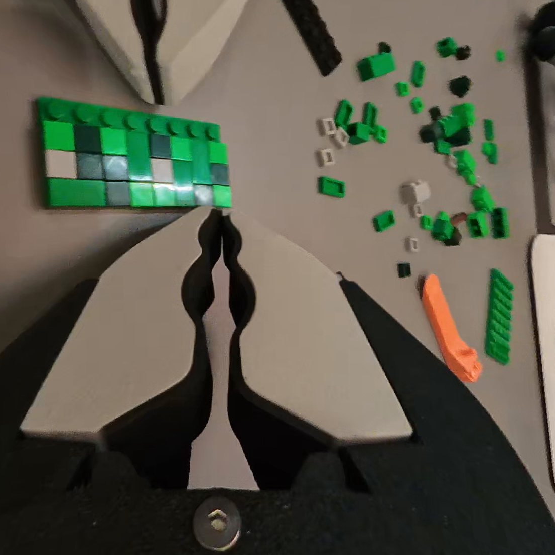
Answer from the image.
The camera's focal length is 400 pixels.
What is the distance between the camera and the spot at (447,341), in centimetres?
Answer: 26.1 cm
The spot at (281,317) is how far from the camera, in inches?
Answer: 3.4 in
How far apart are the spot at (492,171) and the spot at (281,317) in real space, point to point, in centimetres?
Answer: 31.7 cm
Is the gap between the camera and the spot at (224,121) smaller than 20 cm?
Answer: Yes
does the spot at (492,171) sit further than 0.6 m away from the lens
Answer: No
